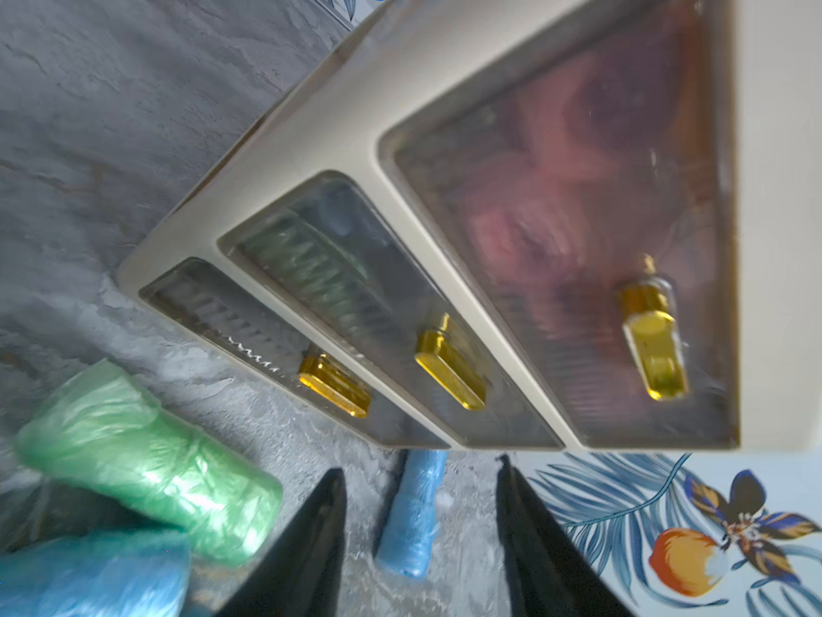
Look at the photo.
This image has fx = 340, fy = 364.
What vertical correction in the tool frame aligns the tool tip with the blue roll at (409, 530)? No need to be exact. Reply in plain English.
Measured in the wrist cam image, the blue roll at (409, 530)'s vertical distance from the end effector's aim line is 0.18 m down.

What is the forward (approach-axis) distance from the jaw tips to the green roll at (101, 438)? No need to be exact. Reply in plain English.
Along where the gripper points, the separation between its tips and the green roll at (101, 438) is 0.03 m.

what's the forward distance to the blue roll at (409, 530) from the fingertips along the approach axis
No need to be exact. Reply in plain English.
The approach-axis offset between the TCP and the blue roll at (409, 530) is 0.09 m.

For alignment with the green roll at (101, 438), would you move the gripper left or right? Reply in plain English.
To grasp the green roll at (101, 438), the jaws have to slide left.

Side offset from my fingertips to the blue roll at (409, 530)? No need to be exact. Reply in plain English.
For the fingers to line up with the blue roll at (409, 530), the hand should shift 0.01 m left.

